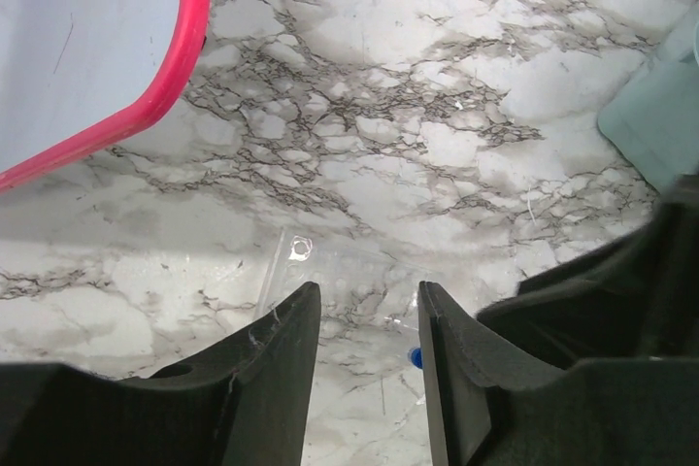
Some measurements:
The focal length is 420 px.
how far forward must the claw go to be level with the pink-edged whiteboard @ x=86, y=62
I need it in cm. 4.9
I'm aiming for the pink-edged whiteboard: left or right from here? left
